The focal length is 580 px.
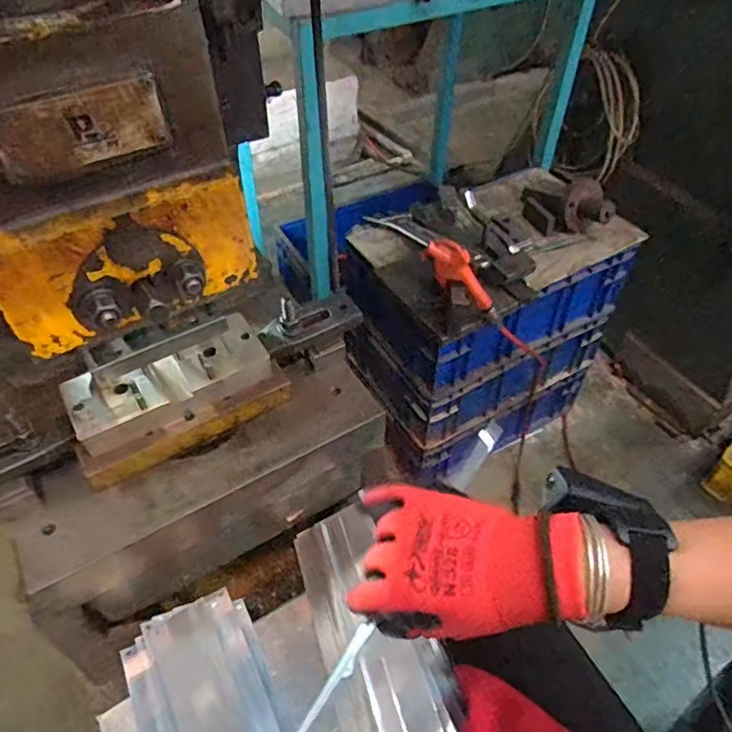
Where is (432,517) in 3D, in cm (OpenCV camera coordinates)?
(4.1, 9.2, 35.6)

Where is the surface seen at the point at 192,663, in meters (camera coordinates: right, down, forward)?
(-0.166, 0.284, 0.556)

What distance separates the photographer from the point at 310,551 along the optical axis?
640mm

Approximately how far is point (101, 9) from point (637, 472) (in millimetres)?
1306

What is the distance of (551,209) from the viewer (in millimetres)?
1069

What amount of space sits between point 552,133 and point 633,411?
68.9 cm

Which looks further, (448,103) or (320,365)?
(448,103)

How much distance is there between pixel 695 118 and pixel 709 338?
456 millimetres

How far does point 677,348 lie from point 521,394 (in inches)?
16.54

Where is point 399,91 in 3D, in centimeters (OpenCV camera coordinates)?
(14.7, -119.9, 254.1)

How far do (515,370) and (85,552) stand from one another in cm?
83.6

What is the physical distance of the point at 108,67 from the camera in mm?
316

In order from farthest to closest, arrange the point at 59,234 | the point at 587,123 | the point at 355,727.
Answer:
the point at 587,123 → the point at 355,727 → the point at 59,234

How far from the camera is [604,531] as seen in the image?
33.1cm

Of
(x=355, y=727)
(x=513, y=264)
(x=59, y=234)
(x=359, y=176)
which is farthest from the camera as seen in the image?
(x=359, y=176)

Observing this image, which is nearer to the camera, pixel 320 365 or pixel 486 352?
pixel 320 365

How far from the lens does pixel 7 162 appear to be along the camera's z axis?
31.5 centimetres

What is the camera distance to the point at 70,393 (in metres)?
0.54

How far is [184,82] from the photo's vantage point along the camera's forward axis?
34.6cm

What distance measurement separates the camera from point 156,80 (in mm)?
335

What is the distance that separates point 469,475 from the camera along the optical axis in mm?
1236

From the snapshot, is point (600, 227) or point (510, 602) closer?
point (510, 602)

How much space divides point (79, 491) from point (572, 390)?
108.4cm
